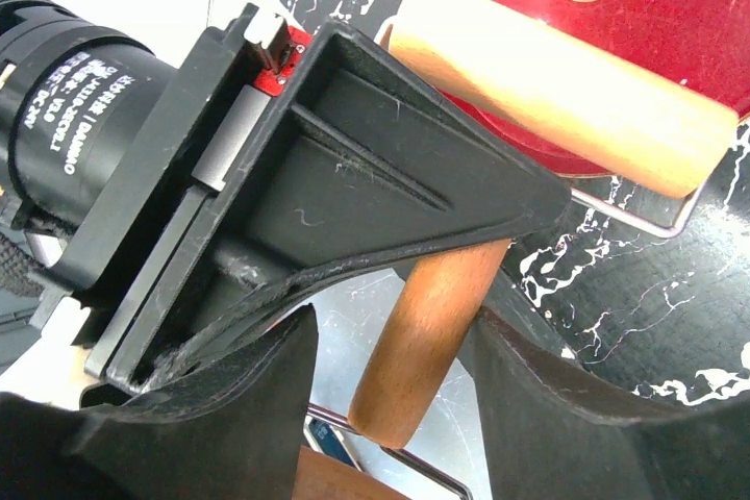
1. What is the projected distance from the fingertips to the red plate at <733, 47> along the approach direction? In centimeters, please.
16.9 centimeters
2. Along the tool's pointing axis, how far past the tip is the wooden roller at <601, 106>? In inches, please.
0.8 inches
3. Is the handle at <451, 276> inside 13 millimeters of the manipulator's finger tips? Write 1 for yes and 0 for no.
0
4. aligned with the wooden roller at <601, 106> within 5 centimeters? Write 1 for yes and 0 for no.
0
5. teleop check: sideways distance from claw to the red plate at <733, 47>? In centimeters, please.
20.1 centimeters to the right
